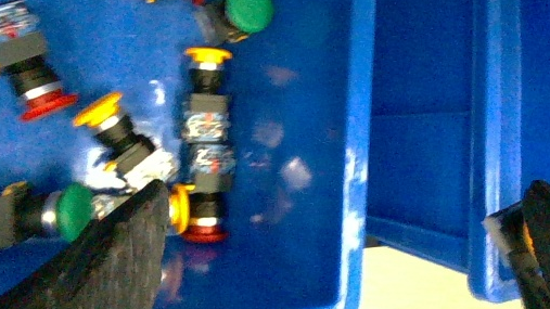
**Question:** How far forward until the jaws are level with the yellow cap located at [101, 110], in inches? Spell it out.
**Answer:** seven inches

**Question:** Left/right offset of the yellow cap located at [101, 110] with respect to the end effector, in inches? Spell it out.
**Answer:** six inches to the left

